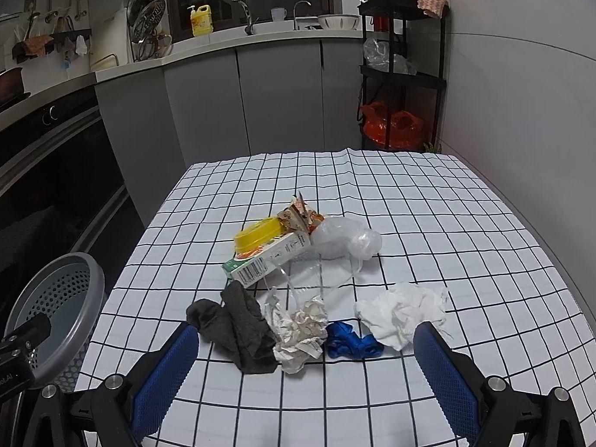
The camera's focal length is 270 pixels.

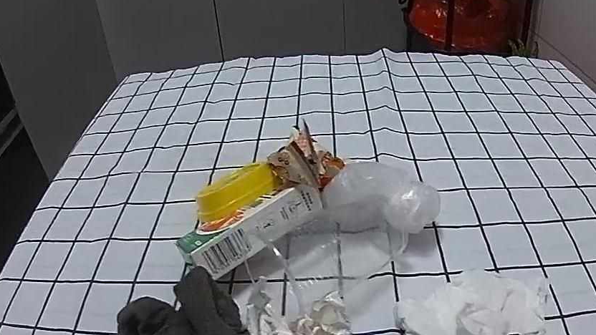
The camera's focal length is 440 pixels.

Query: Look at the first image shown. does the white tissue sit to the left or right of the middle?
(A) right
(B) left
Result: (A) right
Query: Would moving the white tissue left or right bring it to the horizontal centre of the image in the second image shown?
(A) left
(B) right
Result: (A) left
